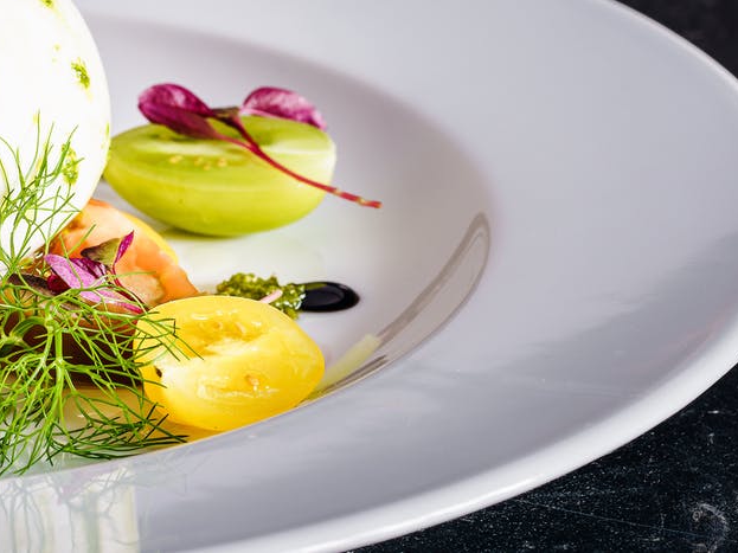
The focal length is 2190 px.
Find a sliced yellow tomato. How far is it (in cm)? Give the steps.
Location: (225, 361)
Edges: (135, 353), (325, 370)
Size in pixels = sqrt((325 - 135)**2 + (370 - 353)**2) = 191 px
Real size ~ 3.2 cm
Depth = focal length * real size / size in pixels = 2190 * 3.2 / 191 = 36.7 cm
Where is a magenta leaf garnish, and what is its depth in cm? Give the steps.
Location: (263, 101)
Edges: (143, 92), (377, 200)
Size in pixels = sqrt((377 - 143)**2 + (200 - 92)**2) = 258 px
Real size ~ 5.3 cm
Depth = focal length * real size / size in pixels = 2190 * 5.3 / 258 = 45.0 cm
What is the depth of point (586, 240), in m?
0.396
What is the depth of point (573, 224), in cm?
40.4
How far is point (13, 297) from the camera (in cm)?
37.1
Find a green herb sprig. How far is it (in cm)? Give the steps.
Location: (15, 340)
Edges: (1, 137), (19, 470)
Size in pixels = sqrt((19 - 1)**2 + (470 - 137)**2) = 333 px
Real size ~ 5.6 cm
Depth = focal length * real size / size in pixels = 2190 * 5.6 / 333 = 36.8 cm
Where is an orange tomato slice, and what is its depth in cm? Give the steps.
Location: (140, 257)
Edges: (74, 216), (194, 294)
Size in pixels = sqrt((194 - 74)**2 + (294 - 216)**2) = 143 px
Real size ~ 2.7 cm
Depth = focal length * real size / size in pixels = 2190 * 2.7 / 143 = 41.3 cm
